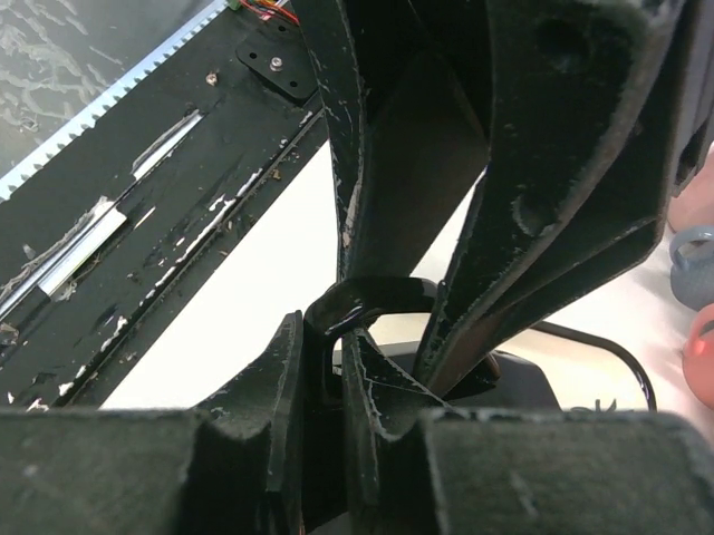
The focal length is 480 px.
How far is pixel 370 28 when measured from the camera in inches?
3.75

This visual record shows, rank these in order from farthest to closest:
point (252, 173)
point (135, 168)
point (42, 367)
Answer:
point (252, 173)
point (135, 168)
point (42, 367)

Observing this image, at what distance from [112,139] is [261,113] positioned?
0.367 feet

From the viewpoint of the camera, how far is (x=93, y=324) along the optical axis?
0.29 m

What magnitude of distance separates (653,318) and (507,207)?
0.40 metres

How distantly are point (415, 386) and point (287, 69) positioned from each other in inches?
13.99

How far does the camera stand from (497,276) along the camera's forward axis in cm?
10.0

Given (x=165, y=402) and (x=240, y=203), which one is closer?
(x=165, y=402)

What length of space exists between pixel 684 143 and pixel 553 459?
0.07 meters

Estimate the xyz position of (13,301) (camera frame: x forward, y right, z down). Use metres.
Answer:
(0.280, -0.209, 0.021)

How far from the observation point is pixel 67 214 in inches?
12.06

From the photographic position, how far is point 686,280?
414mm

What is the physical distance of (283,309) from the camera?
0.33 m

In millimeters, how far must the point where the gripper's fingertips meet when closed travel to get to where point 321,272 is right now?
199

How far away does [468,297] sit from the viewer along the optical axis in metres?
0.11

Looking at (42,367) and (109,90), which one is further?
(109,90)

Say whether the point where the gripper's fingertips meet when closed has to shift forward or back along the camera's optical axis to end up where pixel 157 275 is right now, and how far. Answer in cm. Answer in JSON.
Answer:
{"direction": "forward", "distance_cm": 16.4}

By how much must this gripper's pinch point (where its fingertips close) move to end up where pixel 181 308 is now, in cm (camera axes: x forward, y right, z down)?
(16.2, -10.6, 1.0)

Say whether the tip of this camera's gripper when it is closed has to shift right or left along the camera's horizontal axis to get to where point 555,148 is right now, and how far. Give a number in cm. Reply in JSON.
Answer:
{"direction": "right", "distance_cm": 3.9}

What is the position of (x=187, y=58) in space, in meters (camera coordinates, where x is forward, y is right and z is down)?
(0.371, -0.133, -0.164)

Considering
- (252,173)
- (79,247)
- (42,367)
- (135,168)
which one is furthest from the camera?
(252,173)

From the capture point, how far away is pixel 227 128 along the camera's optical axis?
0.36m

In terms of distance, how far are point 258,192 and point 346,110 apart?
254 mm

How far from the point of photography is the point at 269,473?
2.22 inches

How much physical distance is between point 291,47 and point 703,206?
366 mm

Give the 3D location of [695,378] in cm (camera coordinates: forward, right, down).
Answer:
(39.2, 26.6, 8.8)

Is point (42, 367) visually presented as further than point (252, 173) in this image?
No
